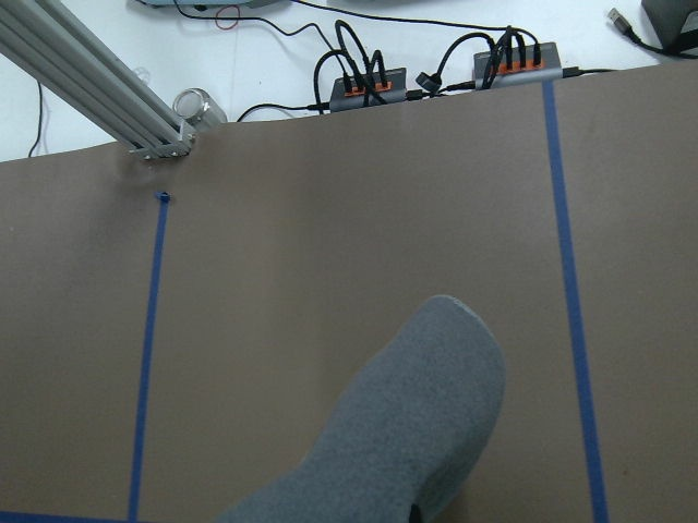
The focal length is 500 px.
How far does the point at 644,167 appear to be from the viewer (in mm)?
428

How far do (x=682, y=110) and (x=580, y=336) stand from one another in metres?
0.217

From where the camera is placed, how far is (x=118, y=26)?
2.643 ft

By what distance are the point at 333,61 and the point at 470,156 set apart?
0.297 m

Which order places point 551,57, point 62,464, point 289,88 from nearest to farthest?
point 62,464 → point 551,57 → point 289,88

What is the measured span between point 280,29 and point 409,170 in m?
0.367

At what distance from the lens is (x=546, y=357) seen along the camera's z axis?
0.405m

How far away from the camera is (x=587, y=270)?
0.416m

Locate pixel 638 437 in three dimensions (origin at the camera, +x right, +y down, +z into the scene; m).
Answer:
(0.213, 0.132, 0.372)

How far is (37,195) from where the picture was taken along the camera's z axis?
1.976 ft

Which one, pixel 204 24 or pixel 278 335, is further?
pixel 204 24

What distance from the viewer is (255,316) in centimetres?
48.2

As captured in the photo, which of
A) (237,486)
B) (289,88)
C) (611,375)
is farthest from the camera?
(289,88)

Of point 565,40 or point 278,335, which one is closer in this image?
point 278,335

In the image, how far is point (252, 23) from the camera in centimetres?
73.3

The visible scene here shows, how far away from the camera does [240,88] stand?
703 mm

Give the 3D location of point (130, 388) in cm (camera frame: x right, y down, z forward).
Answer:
(-21.6, 12.7, 49.6)

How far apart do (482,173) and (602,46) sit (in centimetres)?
25.6

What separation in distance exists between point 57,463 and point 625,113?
626mm

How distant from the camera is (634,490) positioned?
0.363 meters

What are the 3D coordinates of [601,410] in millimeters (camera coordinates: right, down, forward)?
(191, 115, 384)

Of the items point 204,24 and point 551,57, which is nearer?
point 551,57

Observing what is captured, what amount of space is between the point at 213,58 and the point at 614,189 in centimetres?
57.2
